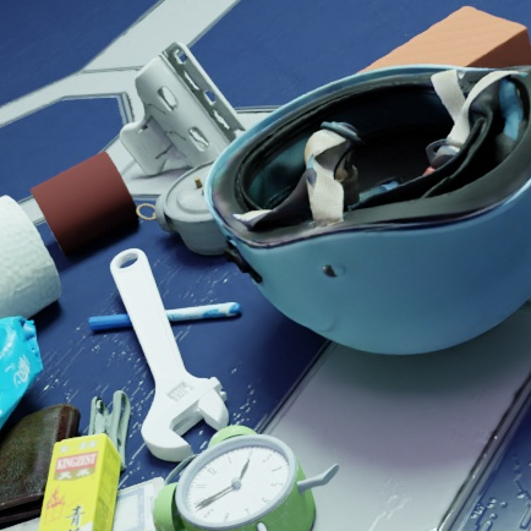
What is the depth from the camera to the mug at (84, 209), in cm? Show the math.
Edges: (47, 225), (125, 183)
Real size across the line of sight ~ 8.7 cm
Size in the image = sqrt((125 - 47)**2 + (225 - 183)**2) = 89 px
Focal length ~ 1120 px
Distance = focal length * real size / size in the image = 1120 * 8.7 / 89 = 109.5 cm
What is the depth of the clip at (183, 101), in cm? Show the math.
Edges: (141, 69), (212, 161)
Real size across the line of sight ~ 11.6 cm
Size in the image = sqrt((212 - 141)**2 + (161 - 69)**2) = 116 px
Distance = focal length * real size / size in the image = 1120 * 11.6 / 116 = 112.0 cm
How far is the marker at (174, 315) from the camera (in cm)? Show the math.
Edges: (87, 325), (241, 309)
Real size across the line of sight ~ 12.8 cm
Size in the image = sqrt((241 - 87)**2 + (325 - 309)**2) = 155 px
Distance = focal length * real size / size in the image = 1120 * 12.8 / 155 = 92.5 cm
